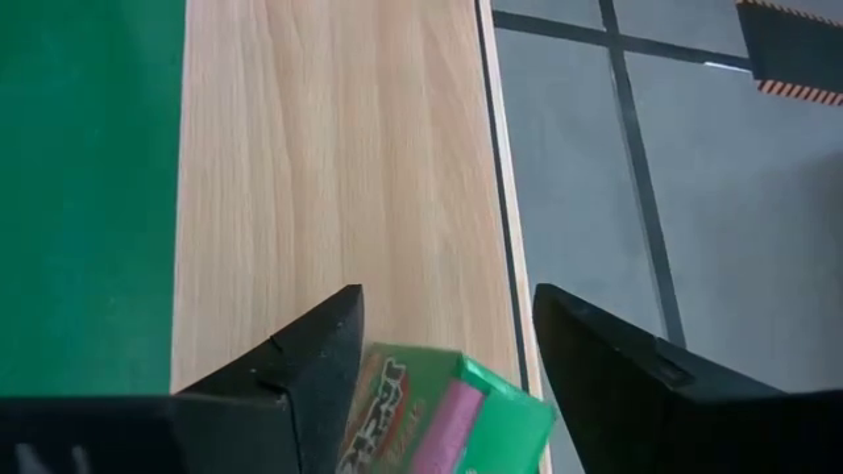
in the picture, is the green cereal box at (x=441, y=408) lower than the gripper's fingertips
Yes.
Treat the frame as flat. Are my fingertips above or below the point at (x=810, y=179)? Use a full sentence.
The fingertips appear below the point at (x=810, y=179) in the frame.
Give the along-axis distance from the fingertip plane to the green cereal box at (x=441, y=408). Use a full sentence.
The approach-axis offset between the TCP and the green cereal box at (x=441, y=408) is 0.9 cm.
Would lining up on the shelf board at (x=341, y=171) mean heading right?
no
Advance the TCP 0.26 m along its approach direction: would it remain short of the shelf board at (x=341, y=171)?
no
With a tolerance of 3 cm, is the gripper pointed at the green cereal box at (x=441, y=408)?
no
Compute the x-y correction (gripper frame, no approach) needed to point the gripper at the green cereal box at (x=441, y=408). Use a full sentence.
The sideways and vertical offset from the gripper's axis to the green cereal box at (x=441, y=408) is 0.4 cm to the left and 4.1 cm down.
